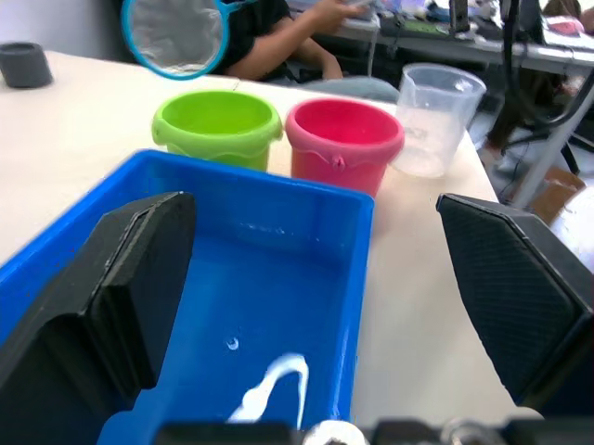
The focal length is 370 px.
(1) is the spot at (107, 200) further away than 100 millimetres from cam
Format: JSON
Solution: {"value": true}
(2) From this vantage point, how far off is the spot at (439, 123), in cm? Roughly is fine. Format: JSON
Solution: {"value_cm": 42}
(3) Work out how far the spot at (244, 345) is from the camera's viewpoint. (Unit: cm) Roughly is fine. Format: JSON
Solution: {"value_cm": 24}
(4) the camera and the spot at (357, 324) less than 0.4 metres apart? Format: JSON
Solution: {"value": true}
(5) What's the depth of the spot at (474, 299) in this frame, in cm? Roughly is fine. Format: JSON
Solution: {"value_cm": 8}
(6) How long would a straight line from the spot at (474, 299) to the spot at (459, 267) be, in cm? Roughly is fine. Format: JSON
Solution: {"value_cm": 1}
